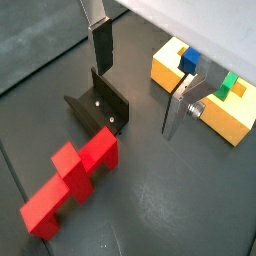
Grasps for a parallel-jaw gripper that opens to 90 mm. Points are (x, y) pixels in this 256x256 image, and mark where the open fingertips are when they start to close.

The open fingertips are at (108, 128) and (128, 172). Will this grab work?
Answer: No

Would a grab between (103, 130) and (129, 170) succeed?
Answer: No

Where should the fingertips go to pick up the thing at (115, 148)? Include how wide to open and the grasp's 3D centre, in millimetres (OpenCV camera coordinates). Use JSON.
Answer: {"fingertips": [[63, 209], [80, 139]], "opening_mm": 85, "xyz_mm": [-79, 49, 236]}

